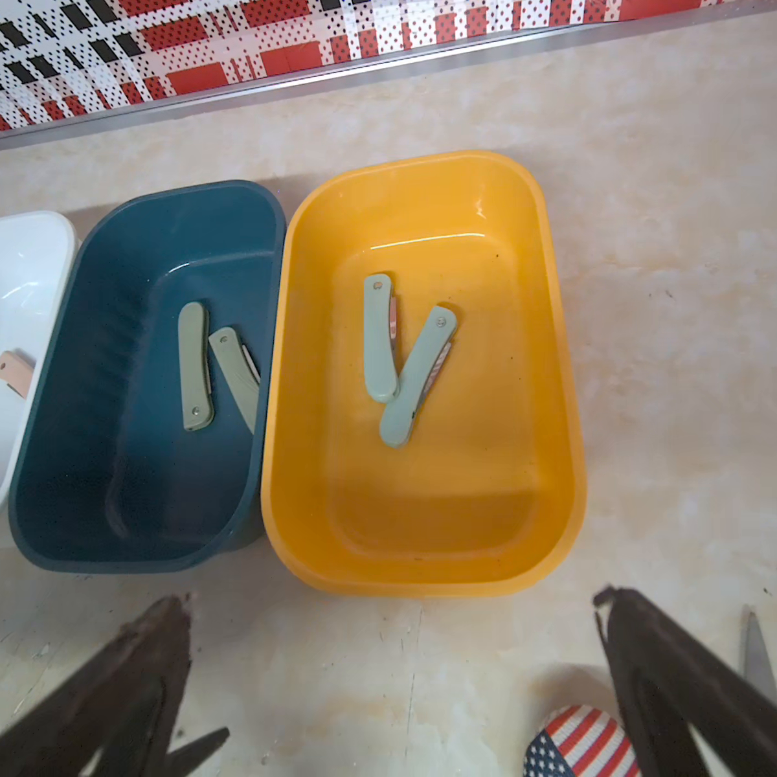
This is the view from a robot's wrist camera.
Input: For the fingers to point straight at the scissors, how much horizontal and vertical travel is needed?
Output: About 18.4 cm right and 12.7 cm down.
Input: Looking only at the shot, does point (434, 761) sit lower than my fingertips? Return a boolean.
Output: True.
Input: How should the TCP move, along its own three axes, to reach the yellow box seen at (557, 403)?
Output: The fingertips will meet the yellow box seen at (557, 403) after a gripper-frame move of 8.7 cm right, 2.5 cm down and 14.2 cm forward.
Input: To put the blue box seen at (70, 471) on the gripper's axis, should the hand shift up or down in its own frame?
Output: In the tool frame, pointing straight at the blue box seen at (70, 471) requires the gripper to move down.
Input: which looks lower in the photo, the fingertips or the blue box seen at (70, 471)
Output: In the photo, the fingertips appear lower than the blue box seen at (70, 471).
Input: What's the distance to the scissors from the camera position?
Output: I'd estimate 22.3 cm.
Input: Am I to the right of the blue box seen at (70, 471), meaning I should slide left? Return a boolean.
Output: True
